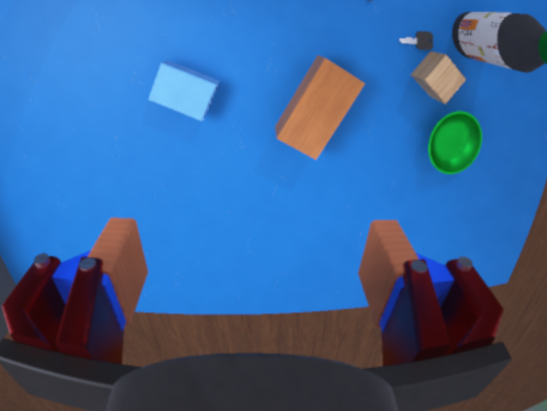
i need the depth for the block at pixel (x=318, y=107)
1. 31 cm 2. 51 cm 3. 19 cm
1.
i need the depth for the bottle at pixel (x=509, y=41)
1. 12 cm 2. 22 cm
2.
i need the depth for the key at pixel (x=420, y=40)
1. 54 cm 2. 31 cm 3. 92 cm
2.
